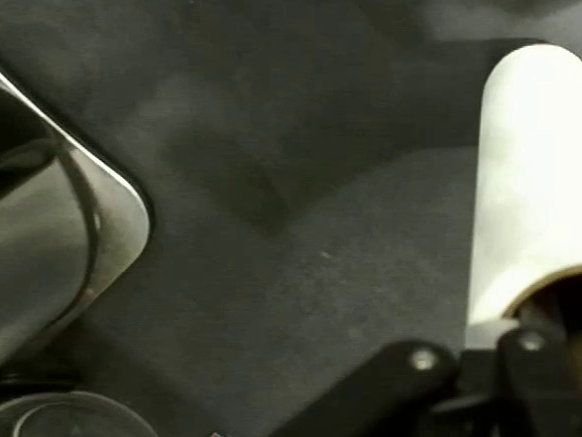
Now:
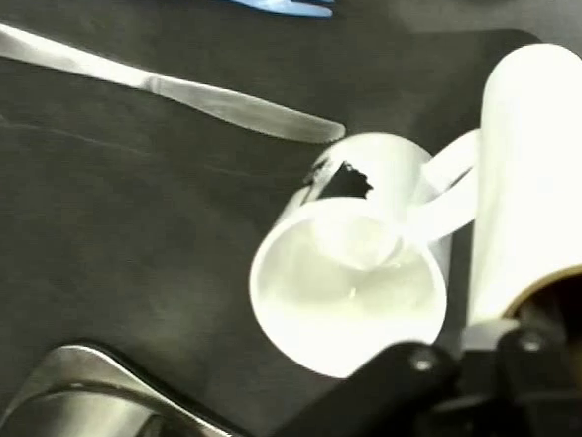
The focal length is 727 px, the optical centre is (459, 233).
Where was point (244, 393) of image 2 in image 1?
[134, 118]
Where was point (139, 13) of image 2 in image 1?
out of view
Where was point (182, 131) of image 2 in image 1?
out of view
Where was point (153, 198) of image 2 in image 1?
out of view
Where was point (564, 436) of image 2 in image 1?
on the gripper
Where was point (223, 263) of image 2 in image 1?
out of view
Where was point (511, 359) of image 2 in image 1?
on the gripper
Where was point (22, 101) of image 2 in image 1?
out of view
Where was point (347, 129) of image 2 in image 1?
out of view
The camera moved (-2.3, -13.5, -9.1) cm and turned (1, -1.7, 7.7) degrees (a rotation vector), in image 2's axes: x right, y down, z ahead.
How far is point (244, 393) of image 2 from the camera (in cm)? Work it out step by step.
Match in image 1: (134, 118)
Lens distortion: small
Corrected for the turn = (134, 118) rotated by (-1, 1.7, -7.7) degrees = (149, 175)
Shift in y = 175 - 393 = -218 px
Pixels from centre = 175 - 233 = -58 px
Depth = (focal length * move down - pixels from centre * move ahead) / shift = (727 * (-13.5) - (-58) * (-9.1)) / (-218) = (-9814.5 - 527.8) / (-218) = -10342.3 / (-218) = 47.4 cm
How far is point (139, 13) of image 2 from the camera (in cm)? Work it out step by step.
Match in image 1: out of view, so can't triangulate
Estimated depth ≈ 37.4 cm
